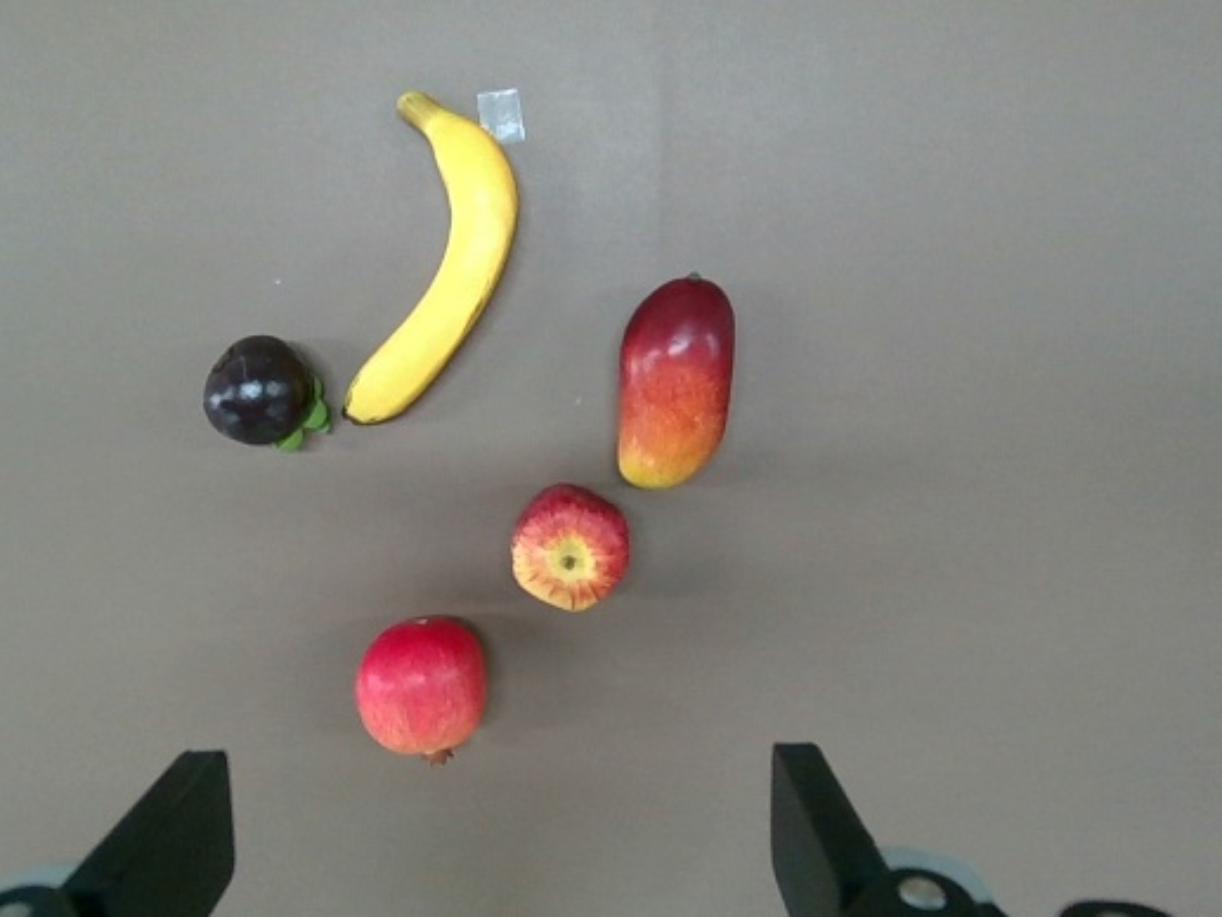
The direction the pomegranate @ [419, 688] must move sideways to be horizontally centred in the image is right.
In camera directions, the pomegranate @ [419, 688] must be moved to the red apple @ [570, 542] by 9 centimetres to the right, 9 centimetres up and 1 centimetre back.
Vertical direction in the photo, the banana to the red apple: down.
In order to be centred horizontally, the banana would have to be shifted to the right.
